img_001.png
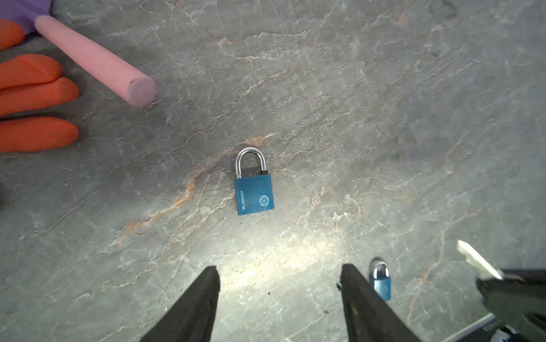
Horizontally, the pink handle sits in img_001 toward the left.
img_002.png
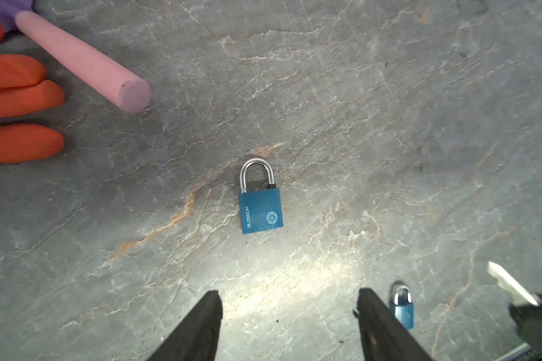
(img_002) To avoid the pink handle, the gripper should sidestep right.
